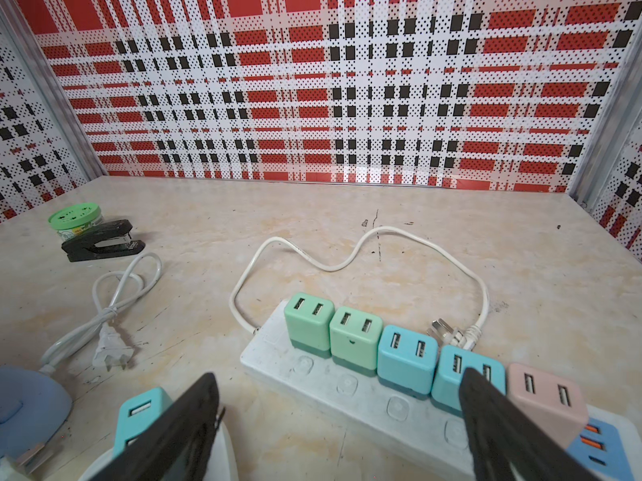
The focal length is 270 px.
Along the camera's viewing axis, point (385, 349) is 194 millimeters out.
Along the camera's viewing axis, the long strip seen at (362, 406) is 208 millimeters out.
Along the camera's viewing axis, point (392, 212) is 494 millimeters out.
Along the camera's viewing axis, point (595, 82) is 437 millimeters out.
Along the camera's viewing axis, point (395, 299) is 331 millimeters out.
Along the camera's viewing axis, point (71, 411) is 262 millimeters out.
